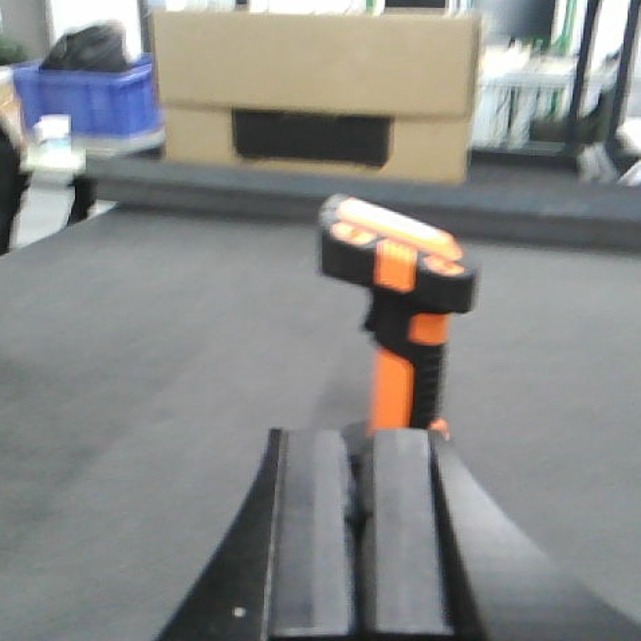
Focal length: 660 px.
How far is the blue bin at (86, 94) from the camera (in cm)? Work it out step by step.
Physical size: about 17.9 cm
Edge pixels: (85, 71), (89, 135)
Apparent size = sqrt((89 - 85)^2 + (135 - 71)^2) = 64 px
Distance from the camera = focal length * physical size / apparent size = 660 * 17.9 / 64 = 184.6 cm
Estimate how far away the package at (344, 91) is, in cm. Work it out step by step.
Physical size: about 49.0 cm
Edge pixels: (158, 79), (473, 100)
Apparent size = sqrt((473 - 158)^2 + (100 - 79)^2) = 316 px
Distance from the camera = focal length * physical size / apparent size = 660 * 49.0 / 316 = 102.3 cm
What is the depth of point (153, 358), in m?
0.61
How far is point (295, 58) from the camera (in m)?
0.99
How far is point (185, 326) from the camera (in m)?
0.68
